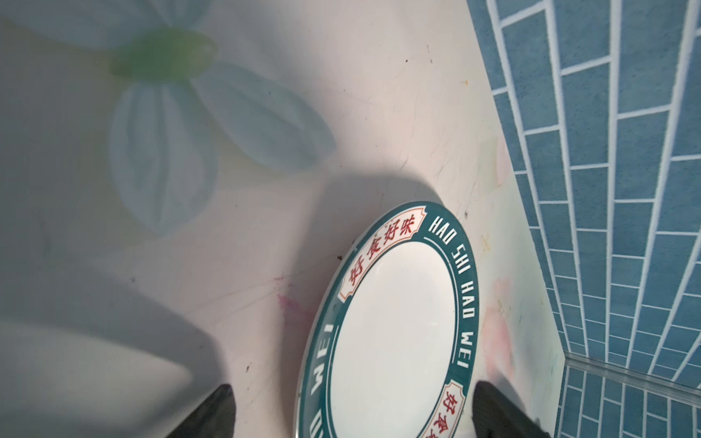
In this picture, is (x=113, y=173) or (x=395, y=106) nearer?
(x=113, y=173)

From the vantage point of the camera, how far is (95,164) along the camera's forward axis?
0.077 meters

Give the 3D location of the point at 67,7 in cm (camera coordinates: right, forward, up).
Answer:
(-7.3, 7.4, 5.1)

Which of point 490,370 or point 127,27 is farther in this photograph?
point 490,370

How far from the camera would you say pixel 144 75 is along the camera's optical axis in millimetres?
85

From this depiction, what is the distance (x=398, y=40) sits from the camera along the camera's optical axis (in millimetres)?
173

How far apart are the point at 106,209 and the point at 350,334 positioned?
11.4 centimetres

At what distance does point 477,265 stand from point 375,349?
0.162 meters

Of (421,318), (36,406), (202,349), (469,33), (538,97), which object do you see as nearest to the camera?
(36,406)

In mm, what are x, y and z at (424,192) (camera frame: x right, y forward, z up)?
(54, 198, 17)

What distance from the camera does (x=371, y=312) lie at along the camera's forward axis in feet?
0.515

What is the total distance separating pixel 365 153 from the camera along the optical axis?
0.153m

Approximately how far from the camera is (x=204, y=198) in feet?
0.313

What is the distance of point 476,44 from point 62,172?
0.954 ft

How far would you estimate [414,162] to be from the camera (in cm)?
18.9

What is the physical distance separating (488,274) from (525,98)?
18.4 cm

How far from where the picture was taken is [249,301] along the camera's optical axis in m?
0.105

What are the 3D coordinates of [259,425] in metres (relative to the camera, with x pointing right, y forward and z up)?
(-0.038, 0.107, -0.081)

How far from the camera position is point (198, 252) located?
0.306ft

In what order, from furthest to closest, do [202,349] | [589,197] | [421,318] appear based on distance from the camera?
[589,197]
[421,318]
[202,349]

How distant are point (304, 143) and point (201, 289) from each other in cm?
7.0

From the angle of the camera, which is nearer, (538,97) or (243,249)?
(243,249)

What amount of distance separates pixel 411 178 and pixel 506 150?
0.198 m
